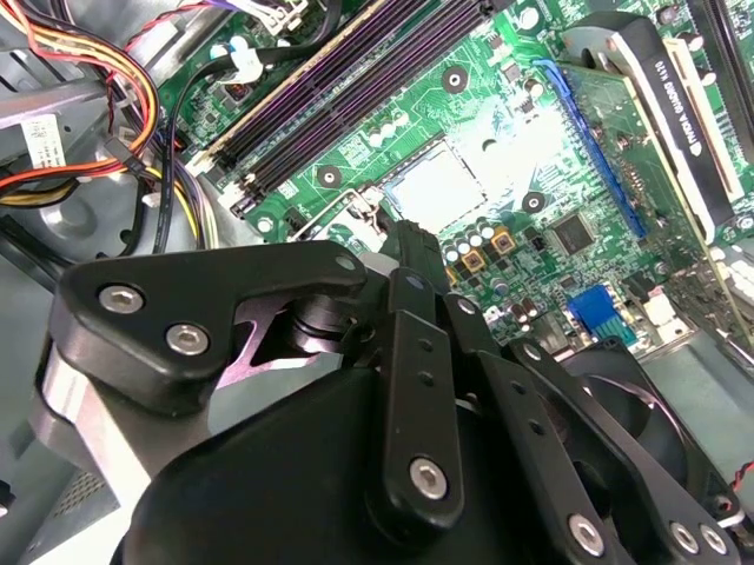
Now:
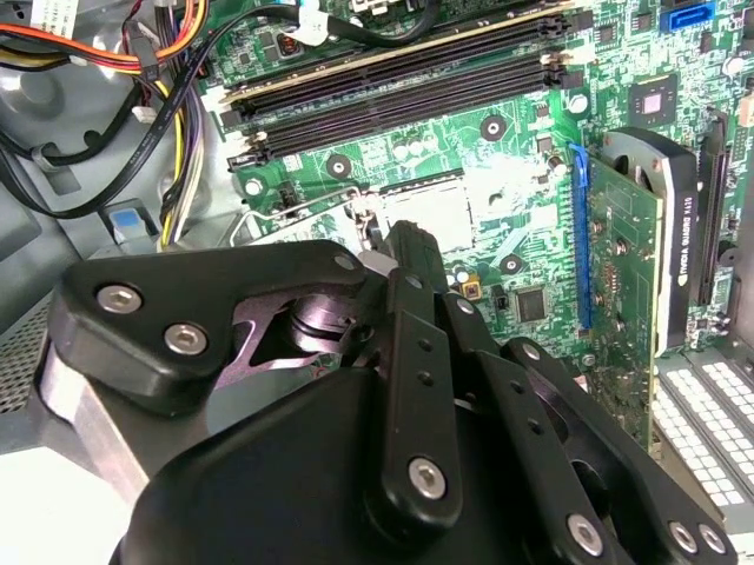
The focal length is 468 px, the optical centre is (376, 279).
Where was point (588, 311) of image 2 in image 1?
[634, 218]
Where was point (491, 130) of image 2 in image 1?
[453, 82]
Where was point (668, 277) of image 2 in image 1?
[678, 152]
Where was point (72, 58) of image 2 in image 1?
[78, 179]
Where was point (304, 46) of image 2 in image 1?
[249, 85]
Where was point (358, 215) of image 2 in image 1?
[365, 213]
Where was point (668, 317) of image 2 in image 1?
[700, 193]
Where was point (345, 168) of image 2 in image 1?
[336, 176]
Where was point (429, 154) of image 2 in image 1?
[405, 130]
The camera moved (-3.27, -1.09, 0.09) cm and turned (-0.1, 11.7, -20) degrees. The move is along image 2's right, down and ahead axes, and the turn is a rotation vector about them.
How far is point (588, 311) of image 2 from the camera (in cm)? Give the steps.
Match in image 1: (634, 218)
Lens distortion: small
Corrected for the turn = (634, 218) rotated by (0.1, -11.7, 20) degrees = (527, 291)
Disparity in x = 527 − 588 = -61 px
Pixels from centre = 527 − 376 = 151 px
Depth = (focal length × move right − pixels from centre × move ahead) / disparity = (468 × (-3.27) − 151 × 0.09) / (-61) = (-1530.36 − 13.59) / (-61) = -1543.95 / (-61) = 25.3 cm
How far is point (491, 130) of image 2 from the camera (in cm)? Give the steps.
Match in image 1: (453, 82)
Lens distortion: small
Corrected for the turn = (453, 82) rotated by (0.1, -11.7, 20) degrees = (420, 107)
Disparity in x = 420 − 491 = -71 px
Pixels from centre = 420 − 376 = 44 px
Depth = (focal length × move right − pixels from centre × move ahead) / disparity = (468 × (-3.27) − 44 × 0.09) / (-71) = (-1530.36 − 3.96) / (-71) = -1534.32 / (-71) = 21.6 cm
